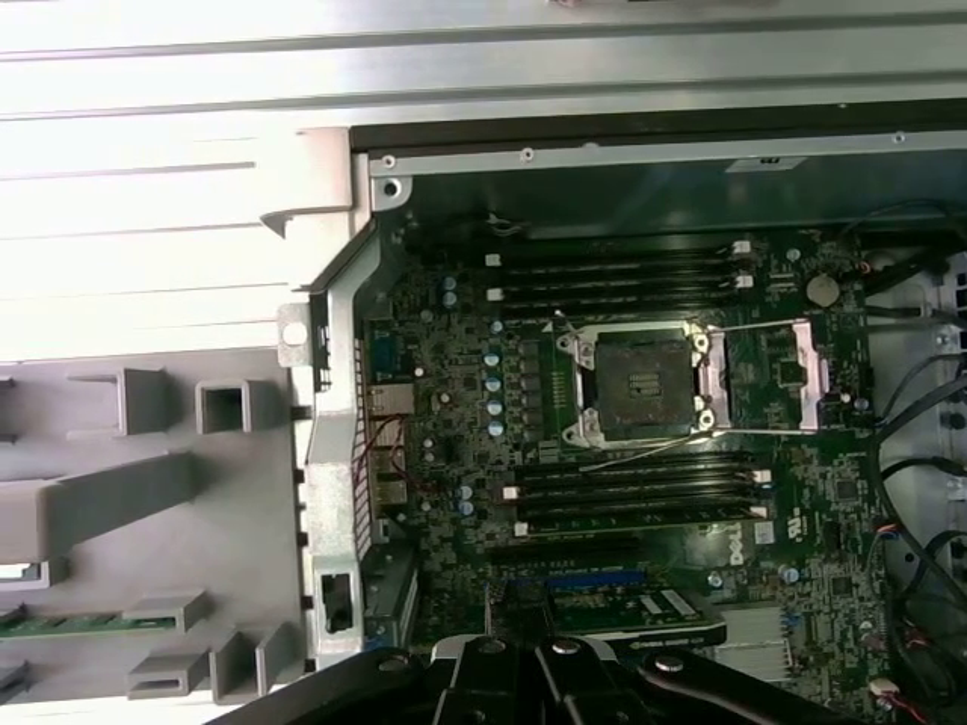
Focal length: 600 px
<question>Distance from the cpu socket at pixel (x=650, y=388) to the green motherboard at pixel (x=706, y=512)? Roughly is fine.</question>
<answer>About 0.08 meters apart.</answer>
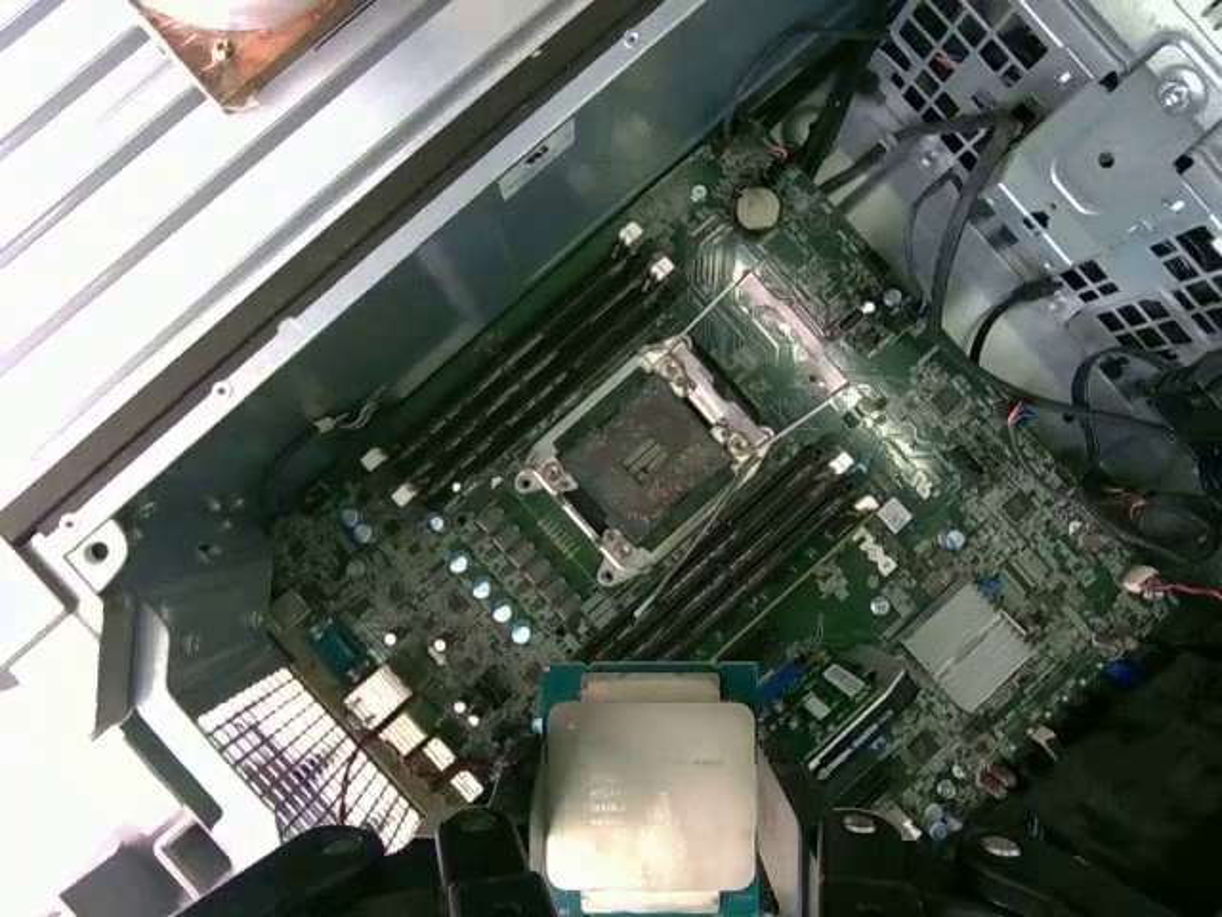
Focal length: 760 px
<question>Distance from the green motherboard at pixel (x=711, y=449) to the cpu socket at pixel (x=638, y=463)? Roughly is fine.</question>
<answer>About 0.03 meters apart.</answer>
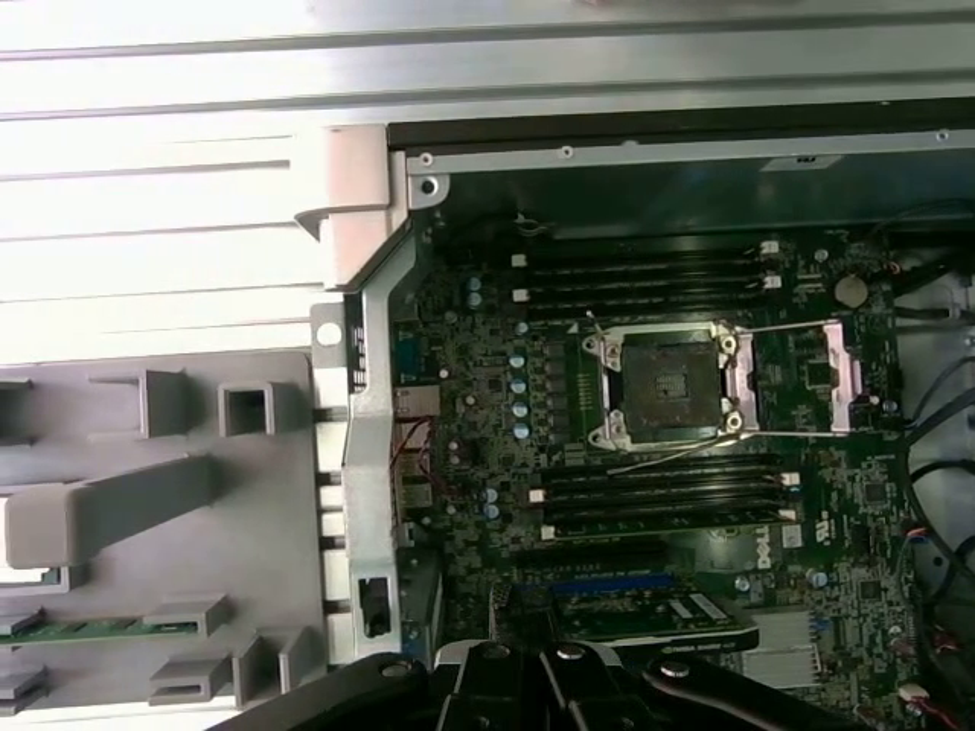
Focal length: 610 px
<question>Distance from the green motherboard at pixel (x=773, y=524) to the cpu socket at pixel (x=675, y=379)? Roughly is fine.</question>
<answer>About 0.10 meters apart.</answer>
